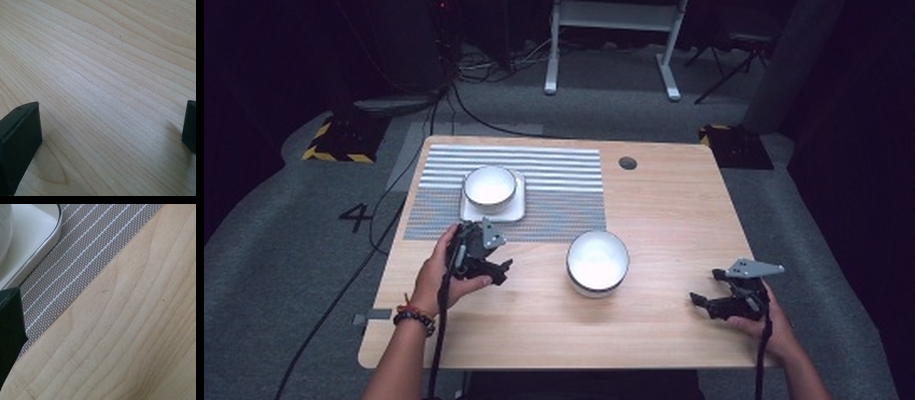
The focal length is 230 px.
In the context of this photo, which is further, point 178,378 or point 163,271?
point 163,271

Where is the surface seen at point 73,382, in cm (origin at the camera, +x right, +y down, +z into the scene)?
(-1.7, 5.7, 16.4)

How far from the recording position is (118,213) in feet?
0.686

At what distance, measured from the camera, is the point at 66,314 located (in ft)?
0.607

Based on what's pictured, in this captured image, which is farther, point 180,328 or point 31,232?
point 31,232

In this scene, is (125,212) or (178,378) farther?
(125,212)

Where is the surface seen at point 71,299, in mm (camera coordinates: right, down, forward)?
(-21, -2, 188)

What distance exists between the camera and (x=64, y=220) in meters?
0.223

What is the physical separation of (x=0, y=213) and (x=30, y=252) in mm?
49

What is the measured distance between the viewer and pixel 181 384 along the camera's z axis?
0.146m

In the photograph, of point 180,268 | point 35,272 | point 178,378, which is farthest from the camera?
point 35,272

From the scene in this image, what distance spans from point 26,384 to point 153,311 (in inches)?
4.26

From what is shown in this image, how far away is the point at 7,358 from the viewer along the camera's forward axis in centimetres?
8.4

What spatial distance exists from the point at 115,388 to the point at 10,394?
81 millimetres

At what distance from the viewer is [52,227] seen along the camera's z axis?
21.9 cm

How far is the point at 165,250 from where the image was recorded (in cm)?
18.3

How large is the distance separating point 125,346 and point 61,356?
48 millimetres

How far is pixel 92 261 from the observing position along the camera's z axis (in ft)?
0.645

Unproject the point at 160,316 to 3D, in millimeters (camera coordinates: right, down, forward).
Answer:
(44, 10, 165)

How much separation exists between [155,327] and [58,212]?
0.423 feet

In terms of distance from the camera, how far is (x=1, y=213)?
17.1 centimetres

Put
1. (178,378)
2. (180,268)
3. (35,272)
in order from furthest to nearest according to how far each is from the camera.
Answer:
(35,272), (180,268), (178,378)

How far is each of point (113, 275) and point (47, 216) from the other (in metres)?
0.093
